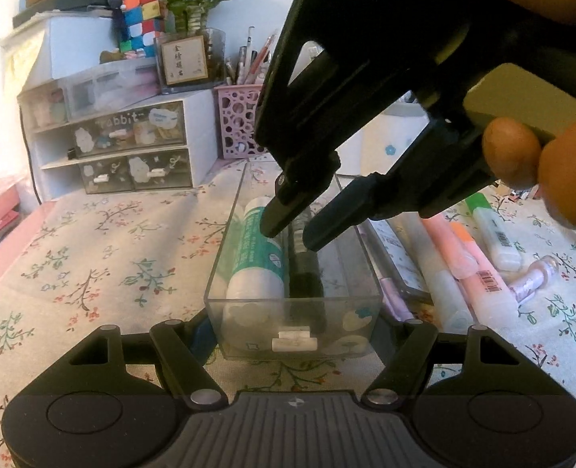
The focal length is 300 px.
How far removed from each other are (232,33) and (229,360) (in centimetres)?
39.9

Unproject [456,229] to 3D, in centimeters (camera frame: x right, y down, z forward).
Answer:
(12.8, -0.4, 20.1)

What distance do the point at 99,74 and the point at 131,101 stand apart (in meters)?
0.057

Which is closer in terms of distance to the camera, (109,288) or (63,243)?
(109,288)

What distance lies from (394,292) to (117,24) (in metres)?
0.415

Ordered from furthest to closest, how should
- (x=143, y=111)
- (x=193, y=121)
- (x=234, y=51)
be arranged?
(x=234, y=51), (x=193, y=121), (x=143, y=111)

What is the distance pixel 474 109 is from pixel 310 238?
103mm

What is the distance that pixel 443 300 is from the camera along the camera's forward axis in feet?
0.472

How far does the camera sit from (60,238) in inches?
8.85

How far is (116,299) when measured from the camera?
6.47 inches

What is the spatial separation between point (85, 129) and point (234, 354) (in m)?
0.286

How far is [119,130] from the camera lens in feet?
0.850

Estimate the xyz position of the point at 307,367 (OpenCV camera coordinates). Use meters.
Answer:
(0.009, 0.064, 0.132)

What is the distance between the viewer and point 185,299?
17.1cm

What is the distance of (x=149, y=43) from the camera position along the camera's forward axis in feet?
0.941

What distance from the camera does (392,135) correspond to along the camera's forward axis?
27.4cm

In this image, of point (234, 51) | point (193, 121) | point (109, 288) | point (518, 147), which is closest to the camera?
point (518, 147)

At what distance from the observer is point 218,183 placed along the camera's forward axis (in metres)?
0.291

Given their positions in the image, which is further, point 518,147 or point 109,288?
point 109,288

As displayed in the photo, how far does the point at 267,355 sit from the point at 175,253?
11.7 cm

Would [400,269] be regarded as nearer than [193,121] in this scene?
Yes

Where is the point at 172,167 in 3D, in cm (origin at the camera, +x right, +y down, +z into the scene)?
(-11.7, -6.8, 28.4)

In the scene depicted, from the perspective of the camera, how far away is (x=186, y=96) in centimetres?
26.7
